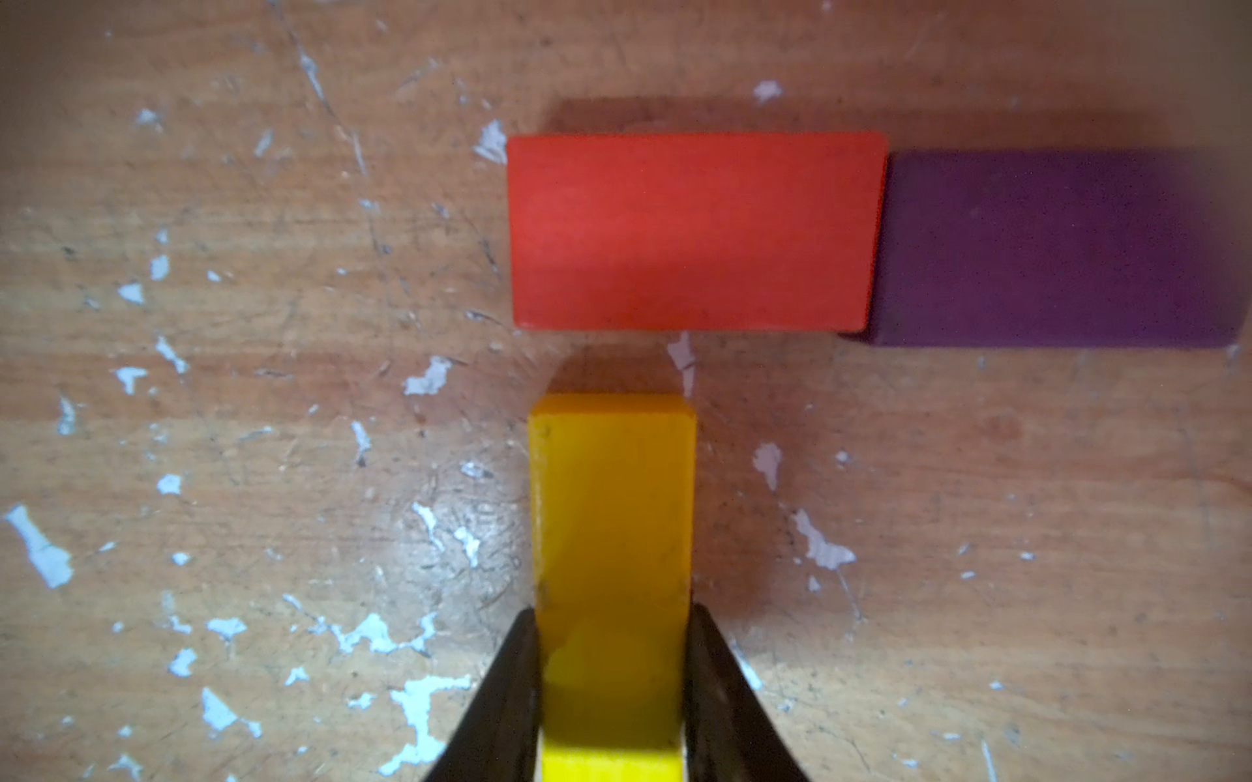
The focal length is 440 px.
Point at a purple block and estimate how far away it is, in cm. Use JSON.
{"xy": [1037, 248], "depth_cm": 6.9}
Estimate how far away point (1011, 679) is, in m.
0.100
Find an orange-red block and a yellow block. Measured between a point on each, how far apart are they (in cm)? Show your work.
Orange-red block: at (719, 232), depth ≈ 7.0 cm
Yellow block: at (610, 446), depth ≈ 7.6 cm
Gap in the image plane ≈ 3.7 cm
Depth gap = 7.6 − 7.0 = 0.6 cm
Straight-line distance = √(gap in the image plane² + depth gap²) = √(3.7² + 0.6²) = 3.7 cm
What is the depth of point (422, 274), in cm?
8.7
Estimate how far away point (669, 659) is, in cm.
8.2
